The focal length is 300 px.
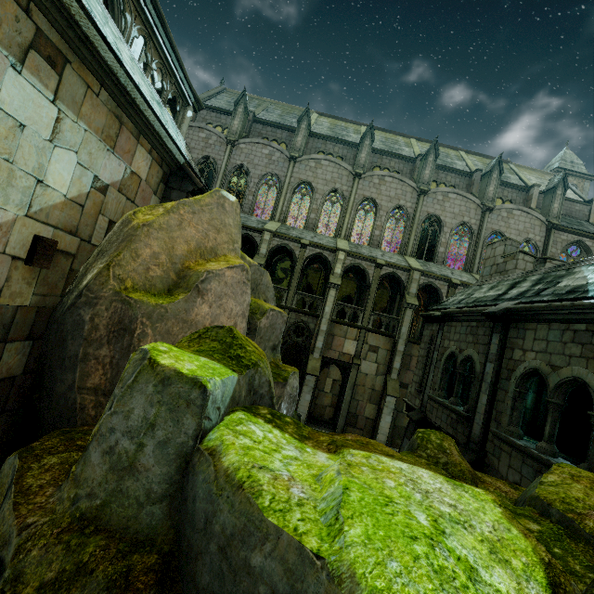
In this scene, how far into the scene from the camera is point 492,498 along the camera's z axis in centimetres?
238

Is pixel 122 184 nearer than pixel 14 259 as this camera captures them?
No

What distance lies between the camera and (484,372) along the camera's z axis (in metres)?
8.91

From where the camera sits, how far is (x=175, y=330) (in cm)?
444

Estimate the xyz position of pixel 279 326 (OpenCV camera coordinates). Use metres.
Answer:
(-0.42, 0.71, 7.26)

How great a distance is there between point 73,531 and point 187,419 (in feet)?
3.14

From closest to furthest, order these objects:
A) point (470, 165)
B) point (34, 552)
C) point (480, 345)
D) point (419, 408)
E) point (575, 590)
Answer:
point (575, 590)
point (34, 552)
point (480, 345)
point (419, 408)
point (470, 165)

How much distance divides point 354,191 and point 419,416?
20324 millimetres

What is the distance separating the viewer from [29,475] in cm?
246

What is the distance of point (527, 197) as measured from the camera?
30.6 m

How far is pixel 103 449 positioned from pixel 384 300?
42.5 meters

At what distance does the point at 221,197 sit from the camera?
6480 millimetres

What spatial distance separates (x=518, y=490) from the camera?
16.7ft

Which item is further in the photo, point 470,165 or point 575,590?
point 470,165

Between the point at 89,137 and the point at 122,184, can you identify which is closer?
the point at 89,137

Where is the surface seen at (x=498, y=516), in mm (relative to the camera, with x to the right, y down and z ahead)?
(1467, 1595, 2158)

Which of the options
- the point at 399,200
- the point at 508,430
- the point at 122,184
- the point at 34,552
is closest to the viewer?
the point at 34,552

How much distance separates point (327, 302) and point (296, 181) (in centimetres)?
1201

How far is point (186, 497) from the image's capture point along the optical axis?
6.77 feet

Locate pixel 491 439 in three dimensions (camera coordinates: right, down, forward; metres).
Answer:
(5.34, 3.91, 8.16)

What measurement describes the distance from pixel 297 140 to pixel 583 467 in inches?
1111

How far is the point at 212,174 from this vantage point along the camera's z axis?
128ft

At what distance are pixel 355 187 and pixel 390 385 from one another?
17.0 metres
